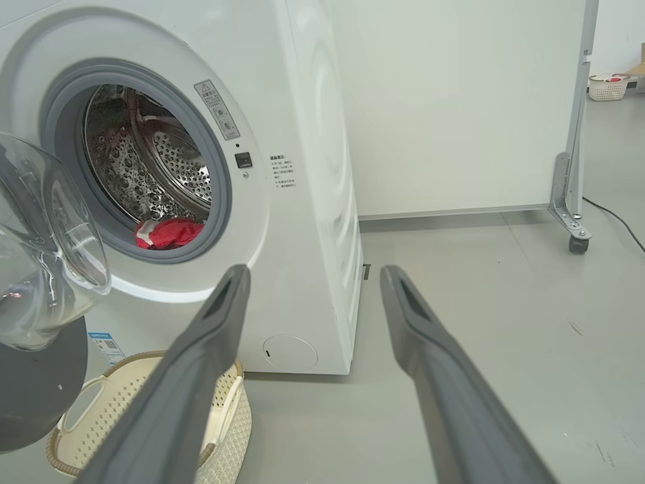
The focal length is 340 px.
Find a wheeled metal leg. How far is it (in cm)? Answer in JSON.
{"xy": [578, 242], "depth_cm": 80.7}
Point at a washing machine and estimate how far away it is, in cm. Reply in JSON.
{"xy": [149, 150], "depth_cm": 69.6}
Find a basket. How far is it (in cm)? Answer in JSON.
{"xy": [74, 440], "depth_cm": 49.2}
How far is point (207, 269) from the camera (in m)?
0.566
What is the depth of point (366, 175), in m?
1.009
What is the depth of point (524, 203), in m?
0.947
